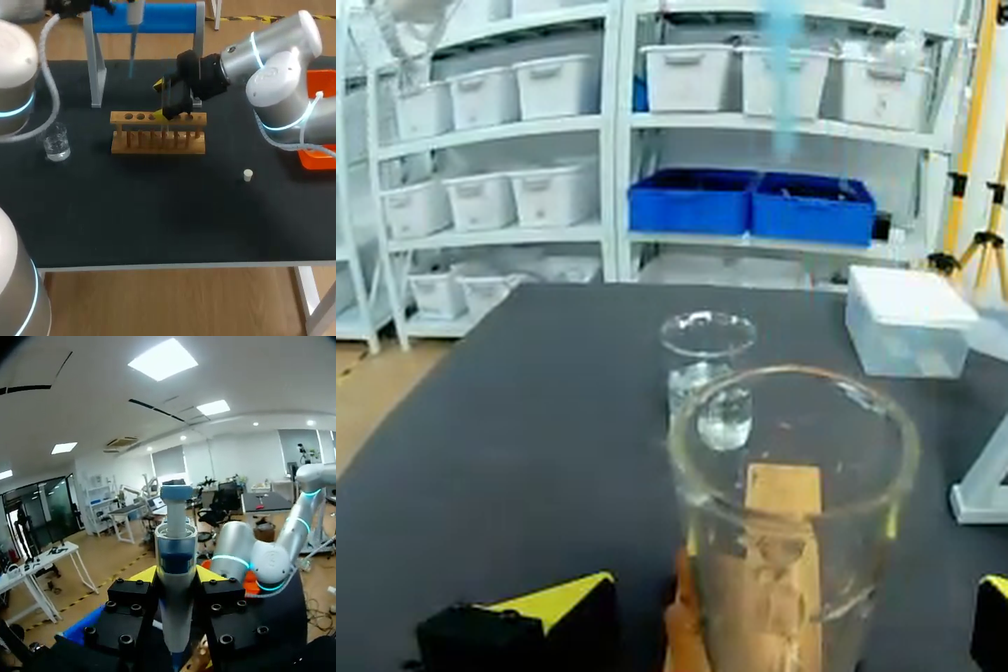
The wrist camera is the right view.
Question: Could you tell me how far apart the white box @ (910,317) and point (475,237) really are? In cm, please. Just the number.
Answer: 190.5

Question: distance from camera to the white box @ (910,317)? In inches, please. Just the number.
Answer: 16.2

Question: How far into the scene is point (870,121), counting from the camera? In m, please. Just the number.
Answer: 1.453

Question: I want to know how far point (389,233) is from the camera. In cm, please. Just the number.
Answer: 207.5

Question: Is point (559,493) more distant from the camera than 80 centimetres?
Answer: No.

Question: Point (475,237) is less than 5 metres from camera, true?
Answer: Yes.

